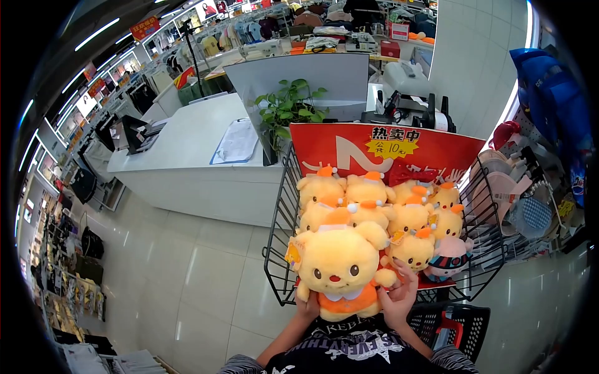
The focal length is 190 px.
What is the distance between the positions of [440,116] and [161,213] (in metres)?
2.454

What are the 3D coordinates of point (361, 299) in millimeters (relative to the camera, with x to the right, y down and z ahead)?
(99, 183, 296)

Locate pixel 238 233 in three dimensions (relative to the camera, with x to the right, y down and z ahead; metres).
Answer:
(-0.541, 0.298, 1.462)

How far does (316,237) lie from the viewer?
30.8cm

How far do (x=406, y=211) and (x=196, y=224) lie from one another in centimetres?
173.3

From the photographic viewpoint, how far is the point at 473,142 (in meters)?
0.411

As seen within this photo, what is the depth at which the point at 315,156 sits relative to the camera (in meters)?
0.575

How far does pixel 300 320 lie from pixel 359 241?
0.224 m

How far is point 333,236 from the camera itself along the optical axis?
285 mm

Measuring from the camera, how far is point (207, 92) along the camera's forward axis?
2.169 m

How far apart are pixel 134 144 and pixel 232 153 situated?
3.534 ft

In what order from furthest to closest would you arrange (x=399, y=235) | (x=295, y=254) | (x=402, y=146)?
(x=399, y=235) > (x=402, y=146) > (x=295, y=254)

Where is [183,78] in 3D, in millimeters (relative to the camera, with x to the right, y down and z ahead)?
(-1931, -1850, 2134)

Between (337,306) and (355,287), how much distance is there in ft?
0.220

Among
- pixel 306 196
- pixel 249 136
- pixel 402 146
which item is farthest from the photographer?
pixel 249 136

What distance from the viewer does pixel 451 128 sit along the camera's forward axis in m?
0.469

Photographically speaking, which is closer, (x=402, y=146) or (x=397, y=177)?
(x=402, y=146)

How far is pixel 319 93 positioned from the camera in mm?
611

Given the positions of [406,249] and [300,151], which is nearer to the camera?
[406,249]

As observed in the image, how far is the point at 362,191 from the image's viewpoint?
1.823 ft

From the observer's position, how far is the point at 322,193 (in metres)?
0.573

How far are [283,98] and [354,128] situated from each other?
0.328 m
